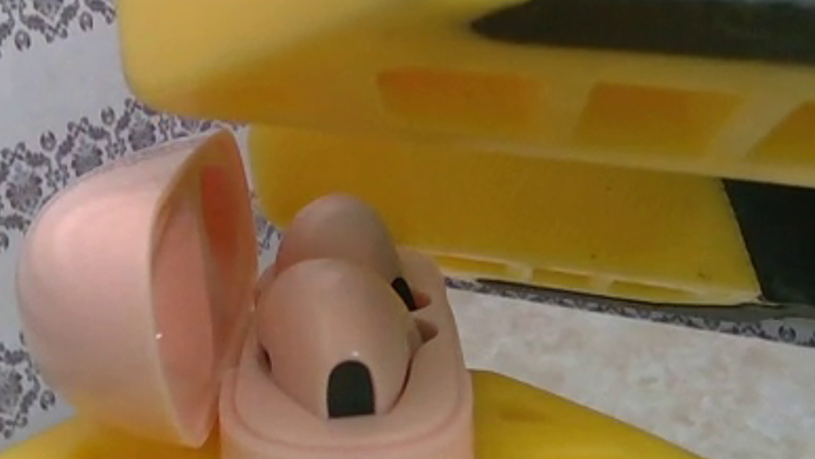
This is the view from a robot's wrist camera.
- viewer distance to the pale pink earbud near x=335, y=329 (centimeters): 6
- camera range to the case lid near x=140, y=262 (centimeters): 6
